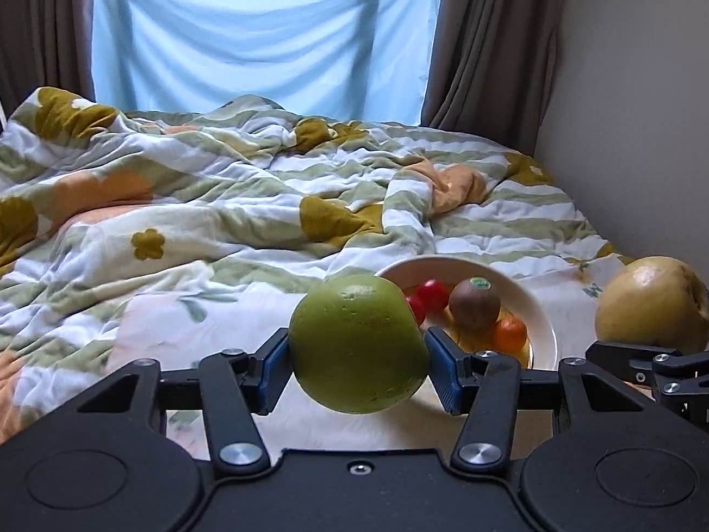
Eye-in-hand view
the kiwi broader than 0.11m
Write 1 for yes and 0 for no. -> 0
